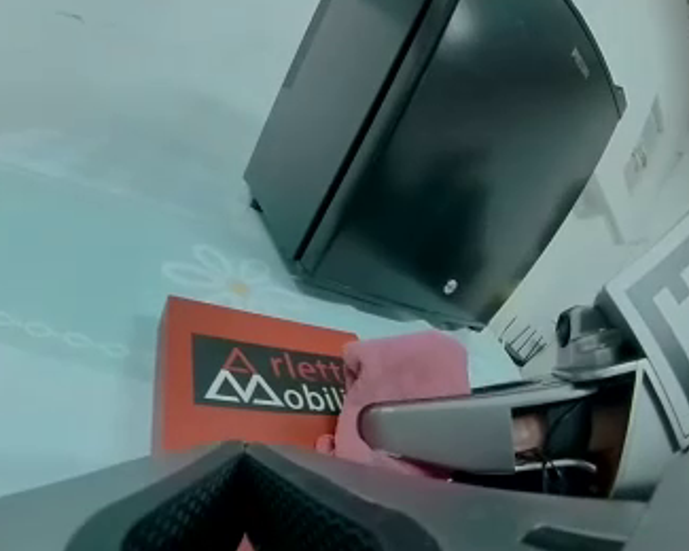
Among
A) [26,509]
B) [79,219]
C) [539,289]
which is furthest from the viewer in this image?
[539,289]

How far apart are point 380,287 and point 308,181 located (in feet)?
0.52

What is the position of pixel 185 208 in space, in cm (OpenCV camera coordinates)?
(-21.9, -9.7, 40.5)

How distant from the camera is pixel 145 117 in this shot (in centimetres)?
65.4

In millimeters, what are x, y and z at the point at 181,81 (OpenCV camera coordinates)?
(-379, -499, 657)

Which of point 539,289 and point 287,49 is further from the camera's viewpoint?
point 539,289

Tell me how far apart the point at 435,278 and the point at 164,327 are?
1.169ft

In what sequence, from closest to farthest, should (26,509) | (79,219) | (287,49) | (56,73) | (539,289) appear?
(26,509)
(79,219)
(56,73)
(287,49)
(539,289)

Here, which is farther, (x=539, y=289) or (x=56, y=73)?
(x=539, y=289)

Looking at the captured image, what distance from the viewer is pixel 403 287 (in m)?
0.43

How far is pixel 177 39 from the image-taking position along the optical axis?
1.966 feet

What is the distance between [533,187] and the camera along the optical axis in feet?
1.43

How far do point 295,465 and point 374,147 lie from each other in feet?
0.97

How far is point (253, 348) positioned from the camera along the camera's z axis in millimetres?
200

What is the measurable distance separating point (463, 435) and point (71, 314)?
0.799ft

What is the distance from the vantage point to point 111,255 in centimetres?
24.1

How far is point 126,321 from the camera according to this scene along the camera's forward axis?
19.4 centimetres

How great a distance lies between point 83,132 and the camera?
459 millimetres

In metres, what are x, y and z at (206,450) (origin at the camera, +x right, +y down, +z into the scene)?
(-0.042, 0.058, 0.090)

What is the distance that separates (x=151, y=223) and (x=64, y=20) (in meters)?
0.68

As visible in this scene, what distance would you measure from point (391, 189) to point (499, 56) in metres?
0.19

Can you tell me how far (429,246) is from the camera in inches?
16.01

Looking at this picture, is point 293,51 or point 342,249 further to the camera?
point 293,51
